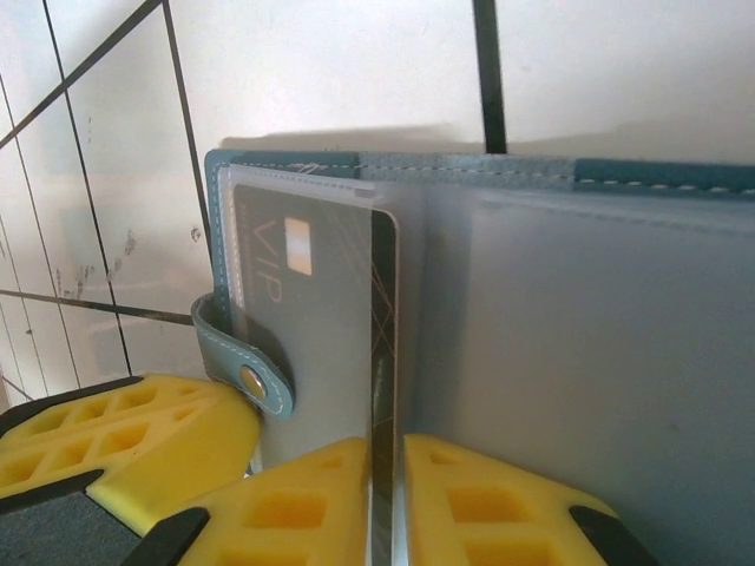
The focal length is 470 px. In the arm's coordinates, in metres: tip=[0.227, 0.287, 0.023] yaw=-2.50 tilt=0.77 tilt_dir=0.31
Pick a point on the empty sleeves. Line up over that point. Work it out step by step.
Empty sleeves: at (590, 354)
Spot straight below the gripper: (387, 459)
Offset right in the picture: about 0.037 m
Offset up in the picture: about 0.032 m
Picture right, in the arm's axes = (cos(yaw), sin(yaw)) = (cos(-2.50), sin(-2.50)) = (-0.801, -0.598)
Picture up, in the arm's axes = (-sin(yaw), cos(yaw)) = (0.598, -0.801)
Move = offset right * picture right + offset up * picture up = 0.037 * (-0.801, -0.598) + 0.032 * (0.598, -0.801) = (-0.011, -0.048) m
Goal = tip + move = (0.227, 0.287) + (-0.011, -0.048) = (0.216, 0.239) m
Length of the move = sqrt((-0.011)^2 + (-0.048)^2) = 0.049 m
Lined up to begin with (within 0.02 m)? 0.049 >= 0.02, so no
